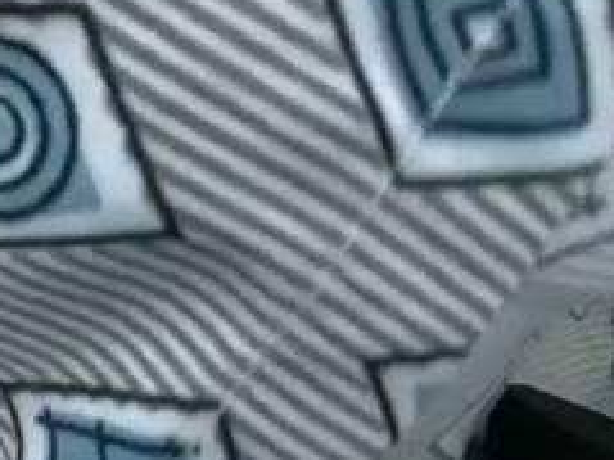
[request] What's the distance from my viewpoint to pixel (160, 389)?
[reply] 6.5 cm
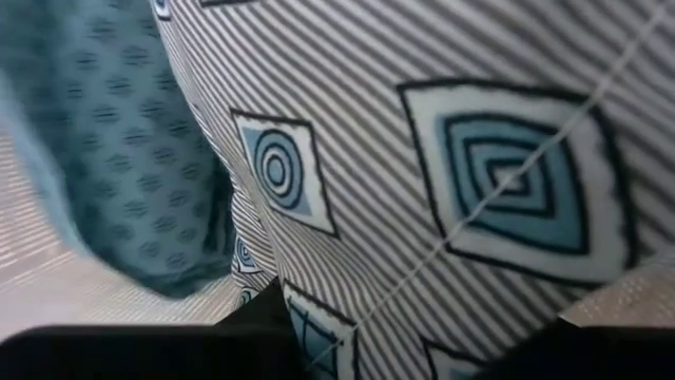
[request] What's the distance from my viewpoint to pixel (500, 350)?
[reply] 5.2 cm
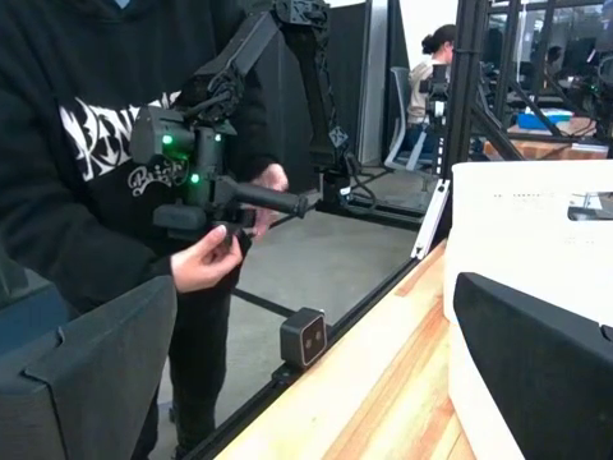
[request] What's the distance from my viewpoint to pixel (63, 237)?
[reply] 45.9 cm
